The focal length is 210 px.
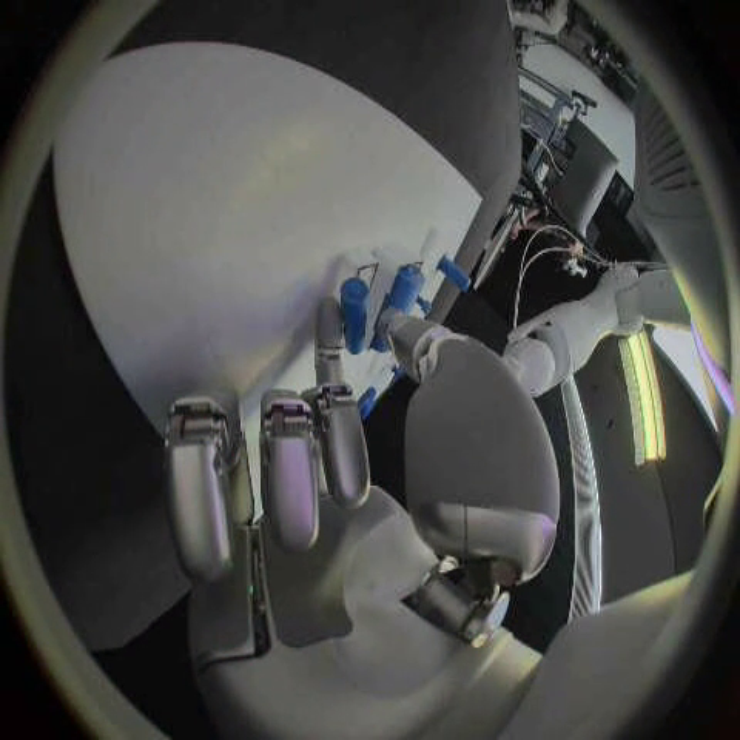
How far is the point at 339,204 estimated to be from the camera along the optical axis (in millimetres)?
88

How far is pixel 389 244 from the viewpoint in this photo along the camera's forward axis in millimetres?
139

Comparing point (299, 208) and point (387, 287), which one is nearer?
point (299, 208)

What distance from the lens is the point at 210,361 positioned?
7.9cm

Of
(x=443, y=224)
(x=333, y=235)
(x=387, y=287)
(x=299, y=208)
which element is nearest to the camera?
(x=299, y=208)

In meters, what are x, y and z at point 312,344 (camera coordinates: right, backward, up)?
(-0.036, -0.139, 0.014)

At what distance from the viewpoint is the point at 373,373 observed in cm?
32.1

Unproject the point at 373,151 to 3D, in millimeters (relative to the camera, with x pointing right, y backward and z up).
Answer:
(5, -81, 86)

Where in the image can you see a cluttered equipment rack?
[563, 94]

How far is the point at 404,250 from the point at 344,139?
0.102 meters

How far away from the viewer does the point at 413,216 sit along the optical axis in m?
0.141

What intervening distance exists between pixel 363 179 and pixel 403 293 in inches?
2.73

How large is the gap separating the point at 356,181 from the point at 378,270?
0.045 meters

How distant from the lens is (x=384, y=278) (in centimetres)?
13.1

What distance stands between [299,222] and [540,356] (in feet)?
1.266

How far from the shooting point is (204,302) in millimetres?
63

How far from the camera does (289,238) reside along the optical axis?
0.079 metres

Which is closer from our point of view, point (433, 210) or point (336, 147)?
point (336, 147)
